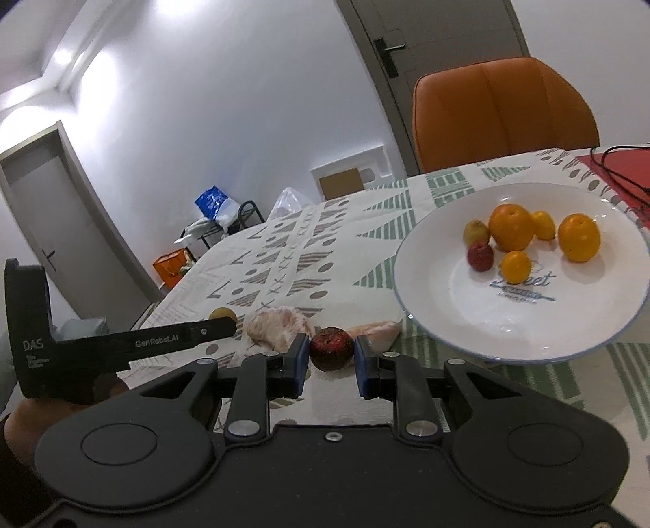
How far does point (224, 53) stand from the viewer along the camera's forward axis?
1376mm

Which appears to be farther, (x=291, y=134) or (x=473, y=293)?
(x=291, y=134)

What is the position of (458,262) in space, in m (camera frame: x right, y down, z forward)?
(0.108, -0.005, 0.249)

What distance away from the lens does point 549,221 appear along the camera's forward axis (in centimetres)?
21.1

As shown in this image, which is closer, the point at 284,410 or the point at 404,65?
the point at 284,410

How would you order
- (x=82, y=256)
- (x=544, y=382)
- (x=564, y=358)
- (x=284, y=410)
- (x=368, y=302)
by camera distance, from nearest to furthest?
(x=564, y=358) < (x=544, y=382) < (x=284, y=410) < (x=368, y=302) < (x=82, y=256)

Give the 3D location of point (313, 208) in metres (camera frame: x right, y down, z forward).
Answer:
(-0.036, -0.105, 0.529)

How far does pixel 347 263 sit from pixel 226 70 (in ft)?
5.73

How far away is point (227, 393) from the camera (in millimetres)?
86

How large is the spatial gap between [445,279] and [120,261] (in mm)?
2902

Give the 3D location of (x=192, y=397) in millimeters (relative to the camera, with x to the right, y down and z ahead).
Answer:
(-36, 33, 66)

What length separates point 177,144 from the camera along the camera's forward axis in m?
1.79

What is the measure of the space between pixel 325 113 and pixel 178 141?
106.3cm

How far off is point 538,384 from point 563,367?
2.1 cm

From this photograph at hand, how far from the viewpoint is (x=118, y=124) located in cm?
174.6

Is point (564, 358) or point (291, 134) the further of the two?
point (291, 134)

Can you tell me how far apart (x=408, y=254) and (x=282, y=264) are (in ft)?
0.64

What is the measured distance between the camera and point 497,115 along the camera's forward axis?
578 mm

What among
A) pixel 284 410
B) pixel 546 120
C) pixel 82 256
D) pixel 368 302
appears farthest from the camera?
pixel 82 256

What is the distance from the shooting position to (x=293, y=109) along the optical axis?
1543 mm

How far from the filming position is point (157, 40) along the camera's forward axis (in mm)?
1330

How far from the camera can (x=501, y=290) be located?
207 millimetres

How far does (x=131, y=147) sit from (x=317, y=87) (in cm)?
156.0
